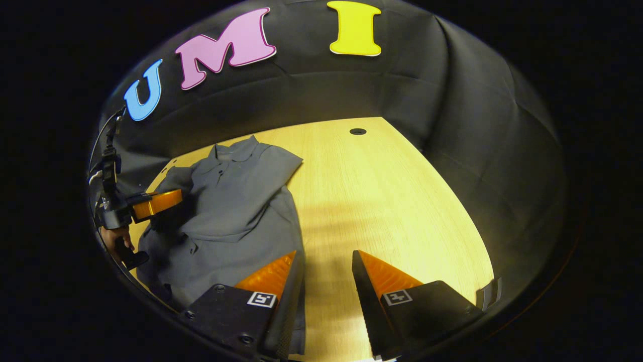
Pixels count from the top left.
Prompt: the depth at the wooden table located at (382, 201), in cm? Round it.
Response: Around 26 centimeters

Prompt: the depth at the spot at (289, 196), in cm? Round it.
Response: Around 27 centimeters

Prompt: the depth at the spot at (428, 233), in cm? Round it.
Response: Around 20 centimeters

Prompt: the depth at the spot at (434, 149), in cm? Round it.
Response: Around 52 centimeters

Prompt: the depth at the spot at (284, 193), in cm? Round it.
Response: Around 28 centimeters

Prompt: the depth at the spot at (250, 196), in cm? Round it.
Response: Around 28 centimeters

